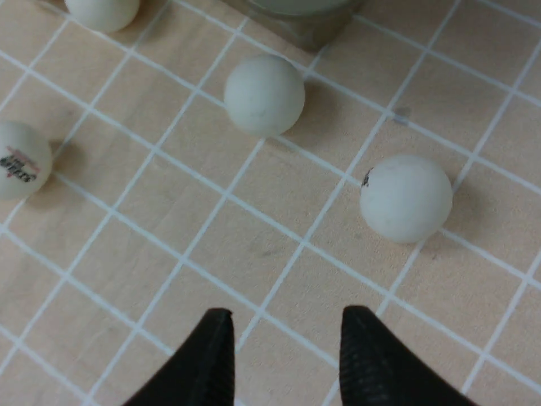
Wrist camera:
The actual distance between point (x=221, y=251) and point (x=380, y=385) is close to 18.1 centimetres.
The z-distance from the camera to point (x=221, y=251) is 25.7 centimetres.
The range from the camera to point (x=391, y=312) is 23.9 centimetres.
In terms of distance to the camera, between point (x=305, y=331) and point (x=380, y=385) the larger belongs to point (x=305, y=331).
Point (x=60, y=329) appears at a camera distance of 25.8 centimetres.
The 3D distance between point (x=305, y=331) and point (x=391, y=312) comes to 4.1 centimetres.
